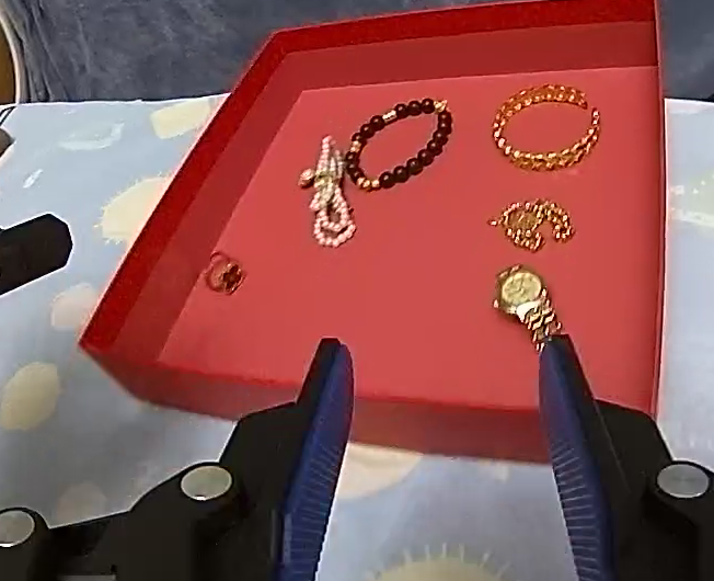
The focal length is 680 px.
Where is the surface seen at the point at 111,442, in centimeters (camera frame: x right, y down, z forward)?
(-12.0, 7.7, 31.0)

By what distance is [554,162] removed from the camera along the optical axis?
317mm

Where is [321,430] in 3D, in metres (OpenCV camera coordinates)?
(-0.005, 0.021, 0.098)

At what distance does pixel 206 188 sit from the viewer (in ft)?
1.186

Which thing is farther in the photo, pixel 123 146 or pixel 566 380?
pixel 123 146

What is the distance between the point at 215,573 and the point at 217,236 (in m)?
0.312

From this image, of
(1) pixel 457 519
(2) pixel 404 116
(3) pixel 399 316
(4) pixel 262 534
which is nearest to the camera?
(4) pixel 262 534

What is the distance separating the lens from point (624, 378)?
9.51 inches

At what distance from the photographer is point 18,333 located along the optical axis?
384 mm

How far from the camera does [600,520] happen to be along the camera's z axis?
0.252 ft

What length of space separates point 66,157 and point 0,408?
0.742 ft

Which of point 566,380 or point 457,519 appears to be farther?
point 457,519

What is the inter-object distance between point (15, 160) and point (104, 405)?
0.308 meters

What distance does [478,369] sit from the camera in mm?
271

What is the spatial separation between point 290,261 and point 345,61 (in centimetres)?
14.5

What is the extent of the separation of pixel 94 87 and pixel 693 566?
129.7cm

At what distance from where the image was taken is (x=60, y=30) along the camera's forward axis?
1.103m

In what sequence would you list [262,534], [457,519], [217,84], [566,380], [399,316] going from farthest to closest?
[217,84] > [399,316] > [457,519] > [566,380] > [262,534]

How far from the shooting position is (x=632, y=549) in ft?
0.234

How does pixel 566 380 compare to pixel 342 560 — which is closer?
pixel 566 380

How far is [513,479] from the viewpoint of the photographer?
0.775ft

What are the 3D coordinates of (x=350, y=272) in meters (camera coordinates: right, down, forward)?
(-0.003, -0.009, 0.327)

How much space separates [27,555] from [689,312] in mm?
248
